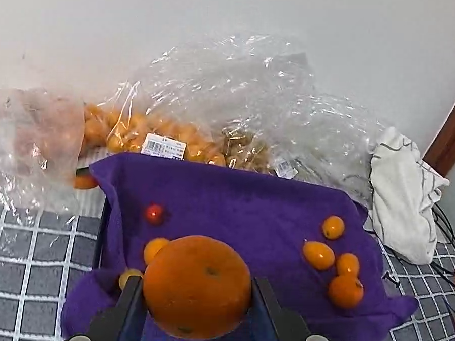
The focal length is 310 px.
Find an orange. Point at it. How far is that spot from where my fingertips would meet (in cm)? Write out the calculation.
Where the fingertips would meet: at (196, 286), depth: about 13.1 cm
Orange: at (197, 291), depth: about 10.2 cm
Ahead = object depth - fingertip depth = 10.2 - 13.1 = -2.9 cm
Right of the fingertips: about 0.0 cm
Down from the fingertips: about -0.6 cm
Straight-line distance = sqrt(ahead^2 + right^2 + down^2) = sqrt((-2.9)^2 + 0.0^2 + (-0.6)^2) = 3.0 cm
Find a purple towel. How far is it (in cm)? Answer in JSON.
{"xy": [265, 216], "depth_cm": 39.9}
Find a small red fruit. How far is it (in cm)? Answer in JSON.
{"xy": [152, 213], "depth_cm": 33.5}
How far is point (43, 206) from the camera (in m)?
0.321
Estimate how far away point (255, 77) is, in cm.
43.3
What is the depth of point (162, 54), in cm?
37.8
